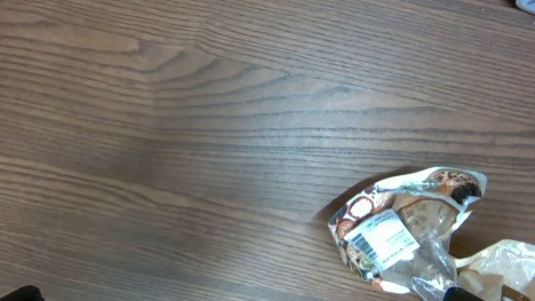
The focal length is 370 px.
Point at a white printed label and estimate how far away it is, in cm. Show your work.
Location: (383, 238)
Edges: (366, 221), (396, 261)
Span in the image = √((396 - 366)² + (261 - 221)²) = 50 px
True span ≈ 4.2 cm
Depth = focal length × true span / span in the image = 370 × 4.2 / 50 = 31.1 cm
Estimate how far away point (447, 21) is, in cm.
32.2
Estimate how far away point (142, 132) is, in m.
0.33
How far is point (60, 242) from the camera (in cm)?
33.3
